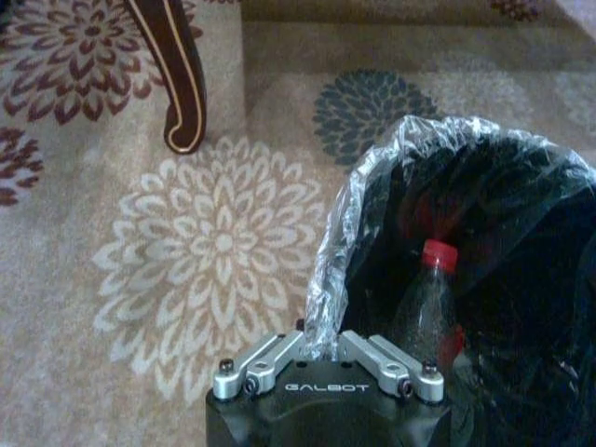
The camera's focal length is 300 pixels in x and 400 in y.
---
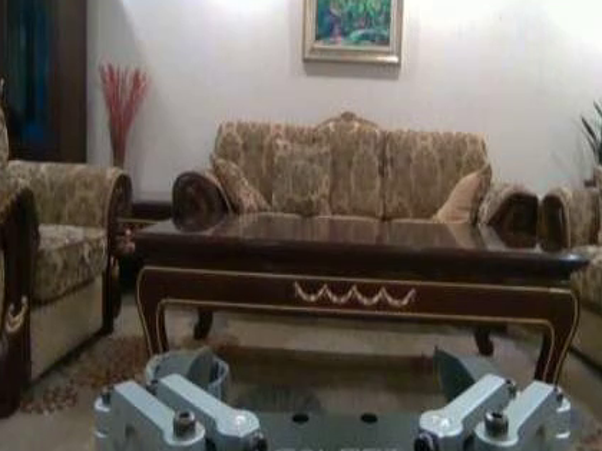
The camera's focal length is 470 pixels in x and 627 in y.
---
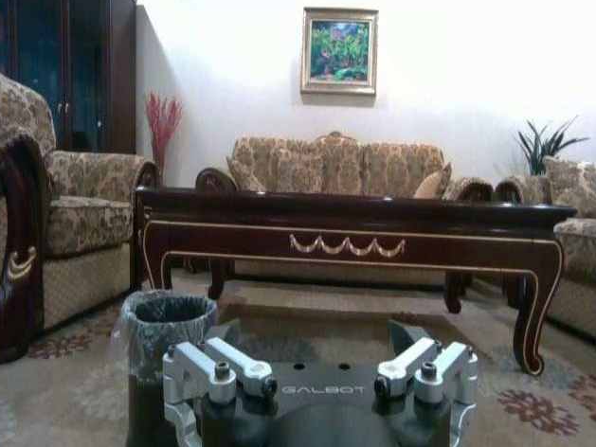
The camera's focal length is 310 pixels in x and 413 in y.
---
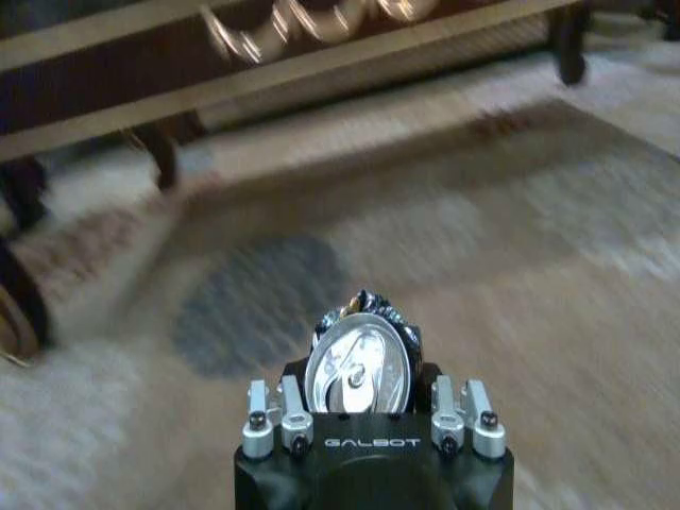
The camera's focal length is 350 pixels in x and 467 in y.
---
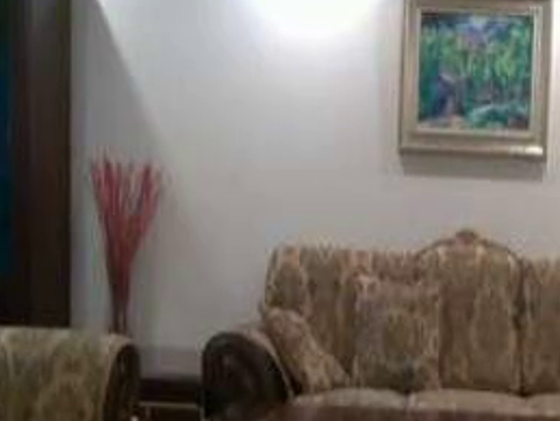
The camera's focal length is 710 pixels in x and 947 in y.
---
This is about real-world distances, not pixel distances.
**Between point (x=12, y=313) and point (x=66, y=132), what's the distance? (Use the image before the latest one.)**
About 0.346 m

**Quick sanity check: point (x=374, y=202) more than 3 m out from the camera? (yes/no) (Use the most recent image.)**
Yes

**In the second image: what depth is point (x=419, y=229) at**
About 2.144 m

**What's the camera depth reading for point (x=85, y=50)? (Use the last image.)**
About 4.053 m

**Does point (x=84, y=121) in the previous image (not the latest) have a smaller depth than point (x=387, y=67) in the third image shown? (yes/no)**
Yes

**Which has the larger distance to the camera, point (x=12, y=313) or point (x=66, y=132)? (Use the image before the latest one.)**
Point (x=12, y=313)

